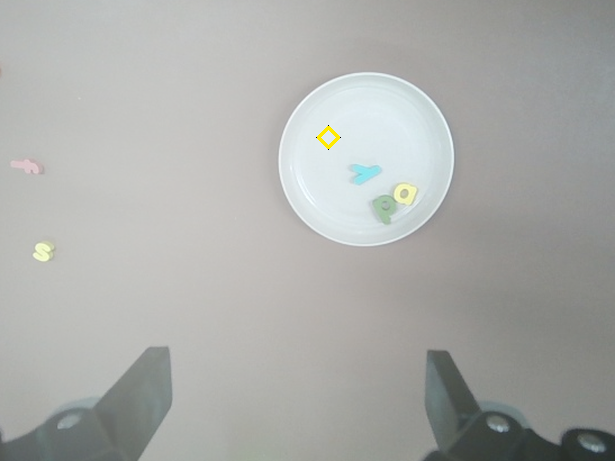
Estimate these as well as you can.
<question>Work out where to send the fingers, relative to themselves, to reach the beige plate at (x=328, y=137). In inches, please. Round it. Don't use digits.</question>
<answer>right by zero inches, then up by four inches, then forward by fourteen inches</answer>
